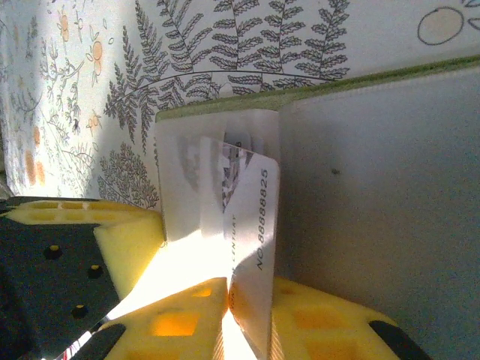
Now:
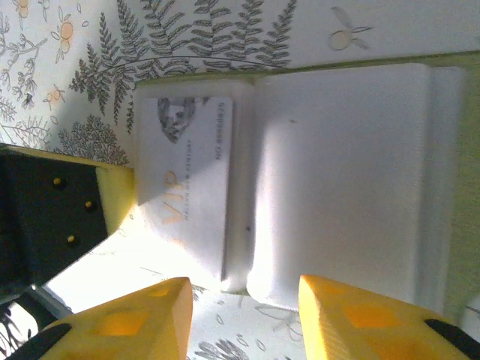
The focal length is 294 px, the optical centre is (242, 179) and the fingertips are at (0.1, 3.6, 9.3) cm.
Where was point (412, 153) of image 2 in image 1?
out of view
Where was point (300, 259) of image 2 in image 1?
out of view
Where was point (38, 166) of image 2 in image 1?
[31, 235]
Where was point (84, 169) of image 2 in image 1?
[82, 230]
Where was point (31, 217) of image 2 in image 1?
[28, 292]
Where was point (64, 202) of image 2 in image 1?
[63, 270]
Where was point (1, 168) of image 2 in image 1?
out of view
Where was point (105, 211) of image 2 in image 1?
[112, 274]
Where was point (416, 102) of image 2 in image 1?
out of view
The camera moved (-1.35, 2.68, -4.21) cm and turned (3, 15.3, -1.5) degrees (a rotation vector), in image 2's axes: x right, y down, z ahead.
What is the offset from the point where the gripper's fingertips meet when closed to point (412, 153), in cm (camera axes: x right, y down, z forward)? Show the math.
Match in image 1: out of view, so can't triangulate
Depth ≈ 9.9 cm
Right of the camera = (x - centre x) * depth / focal length = (412 - 242) * 9.9 / 294 = 5.7 cm
Down from the camera = (y - centre y) * depth / focal length = (153 - 179) * 9.9 / 294 = -0.9 cm
Offset = (right, down, depth) - fingertips = (5.7, -0.9, 9.9) - (0.1, 3.6, 9.3) = (5.6, -4.5, 0.6) cm
Would closing now pinch that exact spot? no
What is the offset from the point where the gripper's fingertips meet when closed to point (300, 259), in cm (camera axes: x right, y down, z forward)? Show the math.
Match in image 1: out of view, so can't triangulate
Depth ≈ 11.9 cm
Right of the camera = (x - centre x) * depth / focal length = (300 - 242) * 11.9 / 294 = 2.3 cm
Down from the camera = (y - centre y) * depth / focal length = (259 - 179) * 11.9 / 294 = 3.2 cm
Offset = (right, down, depth) - fingertips = (2.3, 3.2, 11.9) - (0.1, 3.6, 9.3) = (2.2, -0.4, 2.6) cm
Would closing now pinch that exact spot? no
